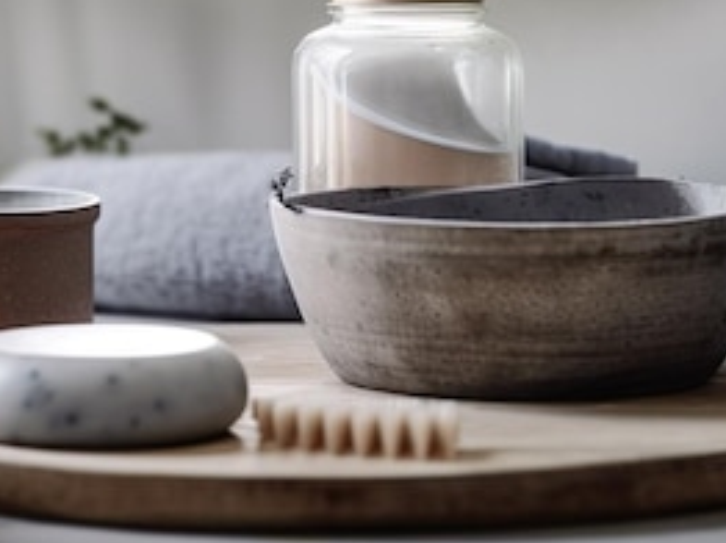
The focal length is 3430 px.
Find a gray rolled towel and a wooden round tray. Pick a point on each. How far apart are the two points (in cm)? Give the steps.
Gray rolled towel: pixel (214, 228), depth: about 127.5 cm
Wooden round tray: pixel (331, 491), depth: about 93.8 cm
Difference across the image: about 6.6 cm
Depth difference = 127.5 - 93.8 = 33.7 cm
Distance = sqrt(difference across the image^2 + depth difference^2) = sqrt(6.6^2 + 33.7^2) = 34.3 cm
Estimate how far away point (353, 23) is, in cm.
118.9
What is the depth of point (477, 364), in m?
1.02
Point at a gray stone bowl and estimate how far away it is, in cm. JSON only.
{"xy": [525, 283], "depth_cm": 99.6}
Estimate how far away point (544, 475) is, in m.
0.94
